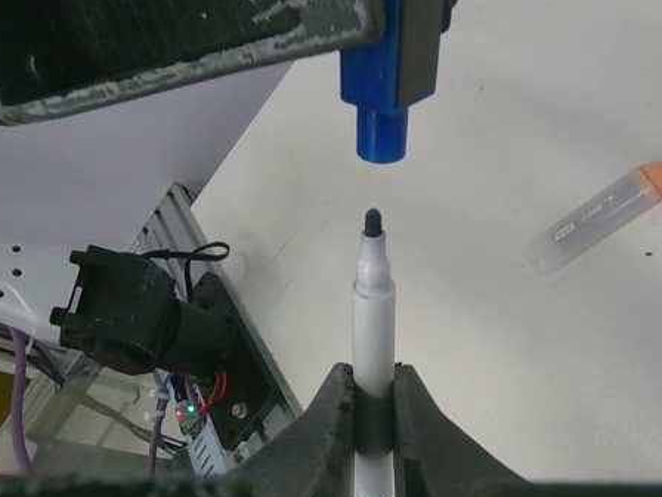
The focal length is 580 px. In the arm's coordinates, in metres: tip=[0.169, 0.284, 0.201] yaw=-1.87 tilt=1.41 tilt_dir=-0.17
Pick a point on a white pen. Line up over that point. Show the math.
White pen: pixel (374, 289)
Spot straight below the gripper: (621, 483)
Gap right in the picture ≈ 0.024 m, ignoring height (the point only appears left of the landing spot because of the viewpoint)
Gap up in the picture ≈ 0.003 m
Picture right, in the arm's axes = (cos(yaw), sin(yaw)) = (cos(-1.87), sin(-1.87)) = (-0.295, -0.956)
Picture up, in the arm's axes = (-sin(yaw), cos(yaw)) = (0.956, -0.295)
Move = gap right × picture right + gap up × picture up = 0.024 × (-0.295, -0.956) + 0.003 × (0.956, -0.295) = (-0.004, -0.024) m
Goal = tip + move = (0.169, 0.284) + (-0.004, -0.024) = (0.165, 0.260) m
Length of the move = √((-0.004)² + (-0.024)²) = 0.024 m
Already lined up (within 0.02 m)? 0.024 ≥ 0.02, so no
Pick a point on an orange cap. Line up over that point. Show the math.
Orange cap: pixel (661, 173)
Spot straight below the gripper: (621, 483)
Gap right in the picture ≈ 0.055 m
Gap up in the picture ≈ 0.154 m
Picture right, in the arm's axes = (cos(yaw), sin(yaw)) = (cos(-1.87), sin(-1.87)) = (-0.295, -0.956)
Picture up, in the arm's axes = (-sin(yaw), cos(yaw)) = (0.956, -0.295)
Move = gap right × picture right + gap up × picture up = 0.055 × (-0.295, -0.956) + 0.154 × (0.956, -0.295) = (0.131, -0.098) m
Goal = tip + move = (0.169, 0.284) + (0.131, -0.098) = (0.300, 0.186) m
Length of the move = √(0.131² + (-0.098)²) = 0.164 m
Already lined up (within 0.02 m)? 0.164 ≥ 0.02, so no
